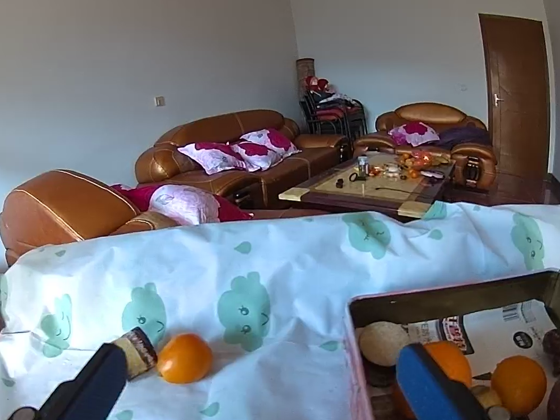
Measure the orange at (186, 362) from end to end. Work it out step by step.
Actual span ≈ 3.4 cm
Opposite edges: (167, 343), (202, 378)
Apparent span = sqrt((202 - 167)^2 + (378 - 343)^2) = 49 px
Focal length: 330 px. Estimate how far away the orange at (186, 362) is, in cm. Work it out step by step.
Distance = focal length * actual span / apparent span = 330 * 3.4 / 49 = 22.9 cm
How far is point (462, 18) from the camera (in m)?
2.651
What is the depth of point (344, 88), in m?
3.948
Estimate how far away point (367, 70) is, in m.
3.662
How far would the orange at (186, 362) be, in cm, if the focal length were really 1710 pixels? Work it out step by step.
Distance = focal length * actual span / apparent span = 1710 * 3.4 / 49 = 118.7 cm
